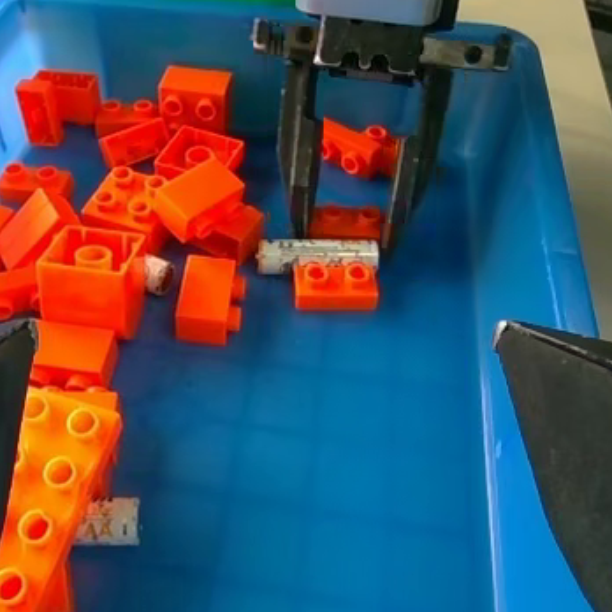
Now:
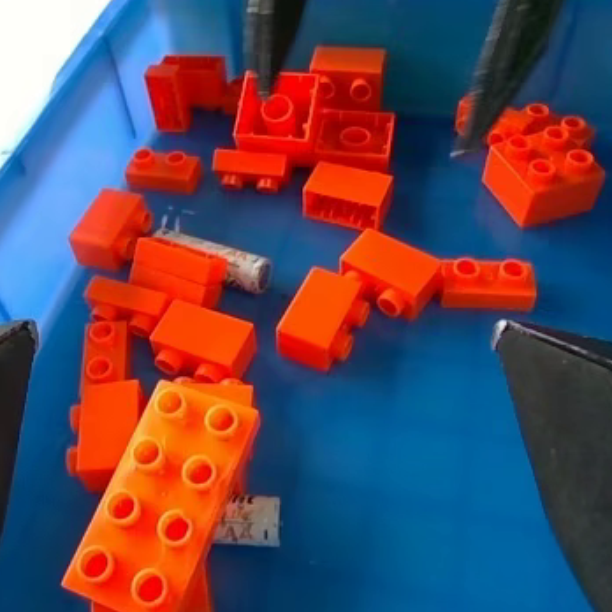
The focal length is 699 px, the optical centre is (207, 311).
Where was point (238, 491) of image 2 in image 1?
[99, 491]
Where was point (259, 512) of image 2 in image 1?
[119, 509]
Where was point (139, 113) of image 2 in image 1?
[10, 127]
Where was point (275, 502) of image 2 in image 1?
[134, 501]
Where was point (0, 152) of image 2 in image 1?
out of view
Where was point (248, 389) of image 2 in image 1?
[113, 396]
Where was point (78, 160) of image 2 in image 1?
out of view
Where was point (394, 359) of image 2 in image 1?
[252, 364]
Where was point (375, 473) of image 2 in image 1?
[232, 472]
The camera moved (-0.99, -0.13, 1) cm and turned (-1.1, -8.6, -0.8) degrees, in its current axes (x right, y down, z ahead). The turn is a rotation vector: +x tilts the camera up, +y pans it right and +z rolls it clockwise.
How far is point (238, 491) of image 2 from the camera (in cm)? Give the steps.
In image 1: (99, 491)
Lens distortion: small
With the camera's turn undone = (99, 491) rotated by (1.1, 8.6, 0.8) degrees = (203, 474)
Disparity in x = 203 - 238 = -35 px
Pixels from centre = 203 - 207 = -4 px
Depth = (focal length * move right - pixels from centre * move ahead) / disparity = (699 * (-0.99) - (-4) * 1) / (-35) = (-692.01 - (-4)) / (-35) = -688.01 / (-35) = 19.7 cm
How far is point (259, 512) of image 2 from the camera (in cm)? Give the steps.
In image 1: (119, 509)
Lens distortion: small
With the camera's turn undone = (119, 509) rotated by (1.1, 8.6, 0.8) degrees = (222, 493)
Disparity in x = 222 - 259 = -37 px
Pixels from centre = 222 - 207 = 15 px
Depth = (focal length * move right - pixels from centre * move ahead) / disparity = (699 * (-0.99) - 15 * 1) / (-37) = (-692.01 - 15) / (-37) = -707.01 / (-37) = 19.1 cm
